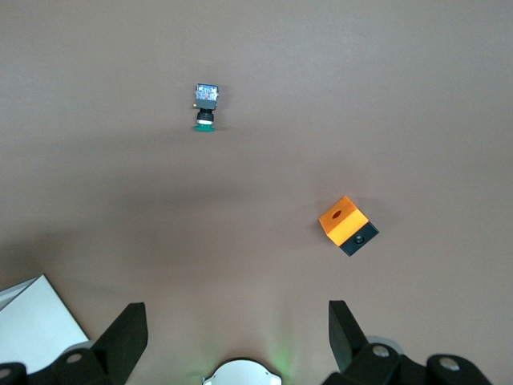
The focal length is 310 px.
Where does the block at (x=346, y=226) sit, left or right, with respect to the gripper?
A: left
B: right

B

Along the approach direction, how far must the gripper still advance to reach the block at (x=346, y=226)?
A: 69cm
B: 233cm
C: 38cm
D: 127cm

C

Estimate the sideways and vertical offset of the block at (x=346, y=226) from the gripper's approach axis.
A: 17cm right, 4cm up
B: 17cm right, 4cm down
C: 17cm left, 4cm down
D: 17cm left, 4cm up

B

